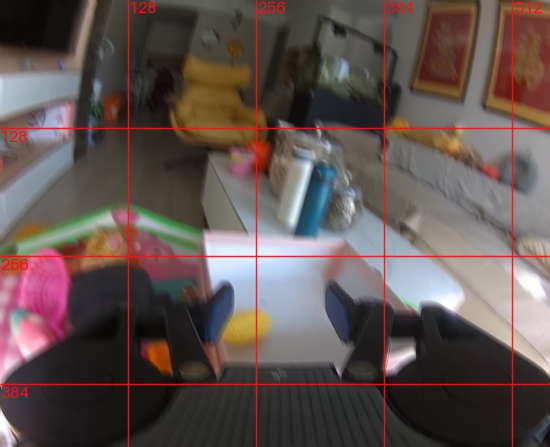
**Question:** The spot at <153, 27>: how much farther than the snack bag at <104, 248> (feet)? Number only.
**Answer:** 14.0

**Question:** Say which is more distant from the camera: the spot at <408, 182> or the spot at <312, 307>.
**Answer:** spot at <408, 182>

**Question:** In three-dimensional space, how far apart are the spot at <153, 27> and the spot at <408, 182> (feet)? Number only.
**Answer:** 19.2

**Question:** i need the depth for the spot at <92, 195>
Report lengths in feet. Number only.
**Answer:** 5.0

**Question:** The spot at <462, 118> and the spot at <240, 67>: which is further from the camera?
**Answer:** spot at <240, 67>

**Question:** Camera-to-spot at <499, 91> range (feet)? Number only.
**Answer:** 4.9

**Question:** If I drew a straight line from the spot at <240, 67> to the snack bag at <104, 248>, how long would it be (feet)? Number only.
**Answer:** 8.5

